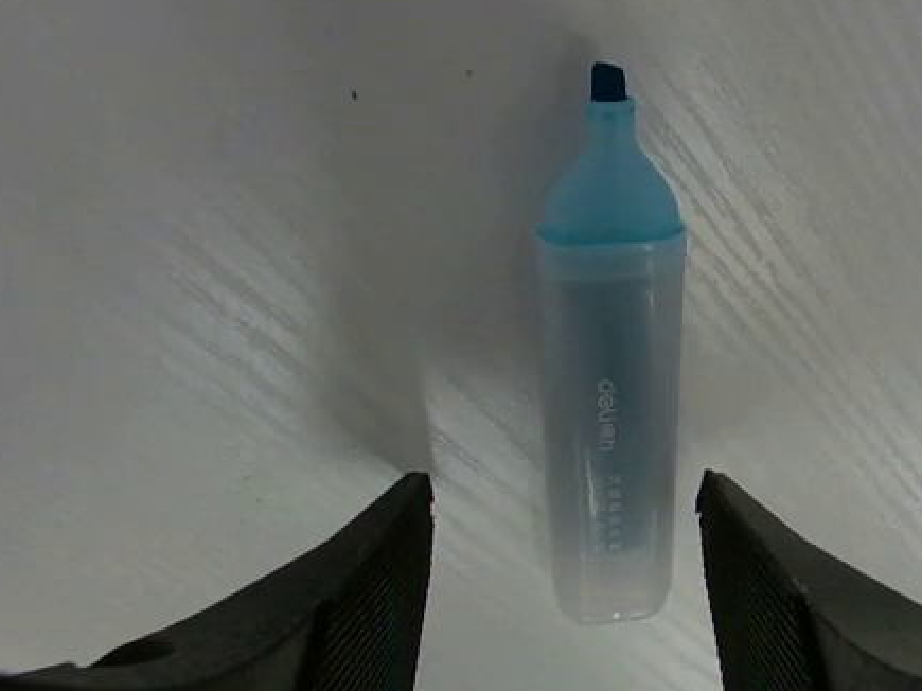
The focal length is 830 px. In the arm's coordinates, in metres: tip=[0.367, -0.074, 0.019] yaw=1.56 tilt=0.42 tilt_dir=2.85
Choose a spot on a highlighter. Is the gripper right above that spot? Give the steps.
Highlighter: pixel (611, 418)
Spot straight below the gripper: (559, 471)
Offset right in the image: about 0.009 m
Offset up in the image: about 0.014 m
Image right, in the arm's axes = (cos(yaw), sin(yaw)) = (cos(1.56), sin(1.56)) = (0.011, 1.000)
Image up, in the arm's axes = (-sin(yaw), cos(yaw)) = (-1.000, 0.011)
Move = offset right * image right + offset up * image up = 0.009 * (0.011, 1.000) + 0.014 * (-1.000, 0.011) = (-0.014, 0.009) m
New position = tip + move = (0.367, -0.074) + (-0.014, 0.009) = (0.353, -0.065) m
Length of the move = sqrt((-0.014)^2 + 0.009^2) = 0.017 m
Lined up (within 0.02 m)? 0.017 < 0.02, so yes
